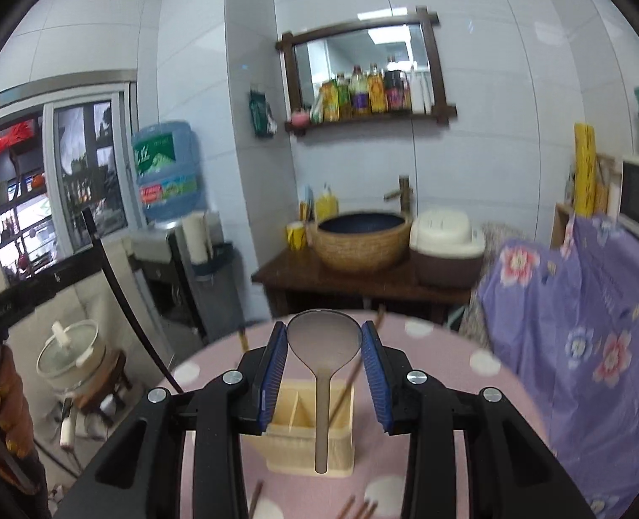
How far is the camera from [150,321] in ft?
3.37

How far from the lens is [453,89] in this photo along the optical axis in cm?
79.9

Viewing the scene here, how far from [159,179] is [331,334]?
3.115 feet

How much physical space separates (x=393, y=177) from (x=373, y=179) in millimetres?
93

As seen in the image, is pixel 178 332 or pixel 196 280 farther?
pixel 178 332

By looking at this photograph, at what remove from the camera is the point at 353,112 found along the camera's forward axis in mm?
949

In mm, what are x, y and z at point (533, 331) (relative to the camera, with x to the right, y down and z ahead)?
(612, 204, 533)

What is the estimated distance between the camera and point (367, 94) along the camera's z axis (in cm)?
88.9

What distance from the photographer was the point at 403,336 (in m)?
0.55

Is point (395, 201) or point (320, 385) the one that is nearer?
point (320, 385)

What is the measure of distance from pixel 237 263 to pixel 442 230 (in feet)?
2.72

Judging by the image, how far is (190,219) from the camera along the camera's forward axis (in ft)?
2.62

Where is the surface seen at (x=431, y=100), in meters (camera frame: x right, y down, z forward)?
(0.451, -0.652, 0.839)

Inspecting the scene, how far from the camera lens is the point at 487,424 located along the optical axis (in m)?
0.05

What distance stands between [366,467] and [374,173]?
1.08 metres

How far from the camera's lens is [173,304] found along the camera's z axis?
1.01 m

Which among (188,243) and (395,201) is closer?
(188,243)
